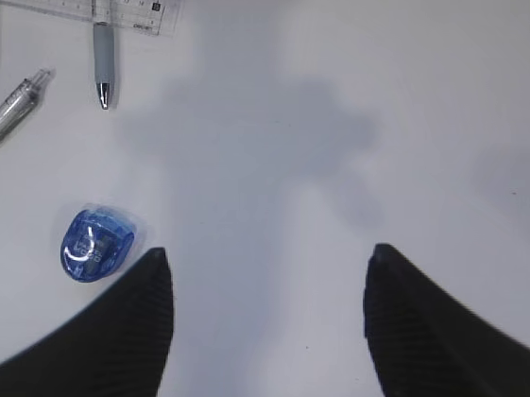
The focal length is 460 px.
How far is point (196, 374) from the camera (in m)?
0.29
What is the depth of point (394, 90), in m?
0.30
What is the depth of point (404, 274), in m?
0.10
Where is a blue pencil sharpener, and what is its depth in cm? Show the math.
Position in the image: (99, 238)
Edges: (78, 281), (113, 210)
Span in pixels = √((113 - 78)² + (281 - 210)²) = 79 px
True span ≈ 4.8 cm
Distance = focal length · true span / span in pixels = 460 · 4.8 / 79 = 27.9 cm
